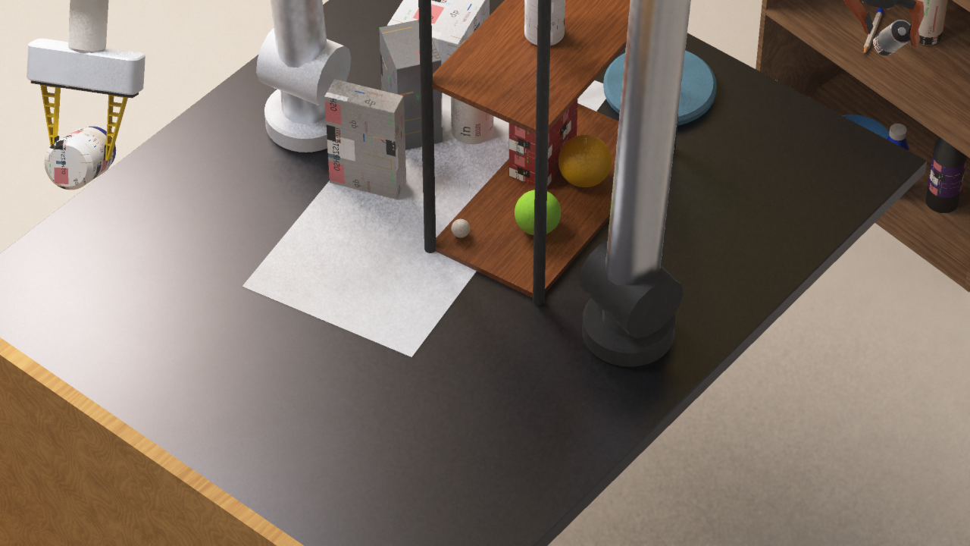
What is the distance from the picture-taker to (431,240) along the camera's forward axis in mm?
3842

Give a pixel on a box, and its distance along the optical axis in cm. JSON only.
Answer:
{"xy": [366, 139], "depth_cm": 386.4}

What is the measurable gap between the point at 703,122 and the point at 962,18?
3.468 feet

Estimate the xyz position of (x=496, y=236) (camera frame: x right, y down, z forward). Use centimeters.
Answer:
(1.6, -5.1, 387.0)

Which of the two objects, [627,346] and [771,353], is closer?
[627,346]

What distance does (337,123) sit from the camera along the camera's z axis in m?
3.862

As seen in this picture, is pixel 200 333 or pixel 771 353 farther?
pixel 771 353

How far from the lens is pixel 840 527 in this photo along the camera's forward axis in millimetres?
4539

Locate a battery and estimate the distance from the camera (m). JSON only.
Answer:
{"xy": [892, 38], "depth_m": 3.685}

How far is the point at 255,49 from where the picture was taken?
17.471ft

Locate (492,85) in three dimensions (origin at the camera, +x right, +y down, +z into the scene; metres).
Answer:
(0.010, -0.245, 3.625)

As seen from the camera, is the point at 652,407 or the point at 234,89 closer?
the point at 652,407

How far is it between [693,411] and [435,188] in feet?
3.086

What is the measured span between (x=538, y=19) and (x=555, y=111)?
0.204 m

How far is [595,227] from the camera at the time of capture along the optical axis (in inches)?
152.84

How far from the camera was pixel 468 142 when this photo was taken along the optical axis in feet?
13.143

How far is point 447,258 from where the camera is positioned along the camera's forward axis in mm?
3855

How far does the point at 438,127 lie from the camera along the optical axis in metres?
3.986

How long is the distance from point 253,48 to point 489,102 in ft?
5.892
